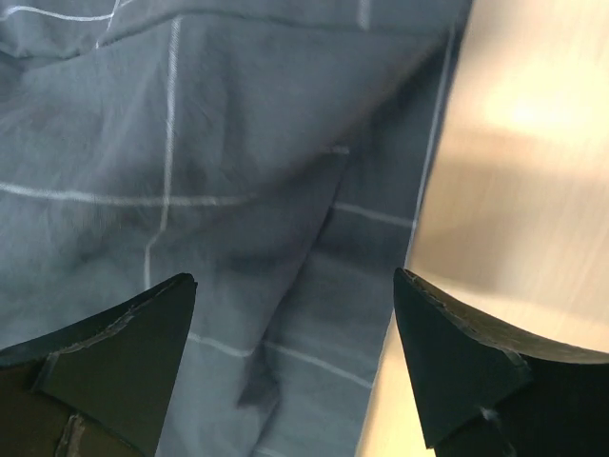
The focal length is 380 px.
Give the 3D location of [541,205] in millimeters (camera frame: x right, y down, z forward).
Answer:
(84, -9, 133)

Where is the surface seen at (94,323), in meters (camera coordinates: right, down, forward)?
(-0.053, 0.023, 0.094)

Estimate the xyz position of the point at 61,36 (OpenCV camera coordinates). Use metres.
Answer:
(-0.099, -0.078, 0.150)

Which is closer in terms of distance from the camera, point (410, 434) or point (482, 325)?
point (482, 325)

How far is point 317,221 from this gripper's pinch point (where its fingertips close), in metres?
0.03

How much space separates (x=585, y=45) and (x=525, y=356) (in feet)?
0.34

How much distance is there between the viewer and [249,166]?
0.12 metres

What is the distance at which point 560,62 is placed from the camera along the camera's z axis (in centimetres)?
11.8

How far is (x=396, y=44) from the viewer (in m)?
0.12

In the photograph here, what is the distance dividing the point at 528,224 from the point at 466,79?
5.7cm

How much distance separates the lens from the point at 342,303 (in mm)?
172

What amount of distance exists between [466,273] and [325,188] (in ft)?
0.22

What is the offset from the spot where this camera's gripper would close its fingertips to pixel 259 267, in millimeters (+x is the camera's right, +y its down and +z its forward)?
(-15, -4, 14)

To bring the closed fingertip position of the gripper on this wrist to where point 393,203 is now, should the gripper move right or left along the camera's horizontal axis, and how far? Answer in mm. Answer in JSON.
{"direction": "right", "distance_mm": 40}

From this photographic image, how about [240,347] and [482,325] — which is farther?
[240,347]

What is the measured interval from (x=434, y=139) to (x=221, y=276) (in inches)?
4.02

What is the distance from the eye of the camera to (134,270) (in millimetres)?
153

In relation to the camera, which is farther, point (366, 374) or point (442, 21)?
point (366, 374)

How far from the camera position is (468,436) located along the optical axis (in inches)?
3.27

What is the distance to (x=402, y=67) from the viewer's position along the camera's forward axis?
0.12m

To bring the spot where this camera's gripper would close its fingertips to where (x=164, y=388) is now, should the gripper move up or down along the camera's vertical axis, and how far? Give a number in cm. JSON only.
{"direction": "down", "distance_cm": 3.1}

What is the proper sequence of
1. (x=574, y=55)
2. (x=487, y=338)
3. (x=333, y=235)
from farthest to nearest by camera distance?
(x=333, y=235)
(x=574, y=55)
(x=487, y=338)

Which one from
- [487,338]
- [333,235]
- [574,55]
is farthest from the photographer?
[333,235]

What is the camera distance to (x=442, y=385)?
98 millimetres

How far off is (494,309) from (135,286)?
148mm

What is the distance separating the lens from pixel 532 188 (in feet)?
0.43

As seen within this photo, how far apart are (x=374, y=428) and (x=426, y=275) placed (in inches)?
3.69
